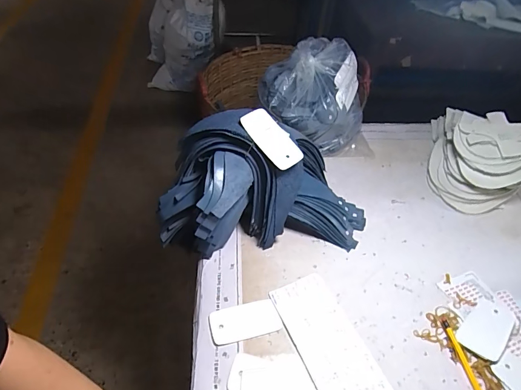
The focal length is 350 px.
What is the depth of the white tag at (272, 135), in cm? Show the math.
Endpoints: (248, 112), (295, 164)
Actual size ≈ 10.5 cm
Size in the image = √((295 - 248)² + (164 - 112)²) = 70 px
Distance = focal length · actual size / size in the image = 350 · 10.5 / 70 = 52.5 cm
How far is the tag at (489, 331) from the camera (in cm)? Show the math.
Endpoints: (502, 305), (474, 353)
Actual size ≈ 8.5 cm
Size in the image = √((502 - 474)² + (353 - 305)²) = 56 px
Distance = focal length · actual size / size in the image = 350 · 8.5 / 56 = 53.1 cm
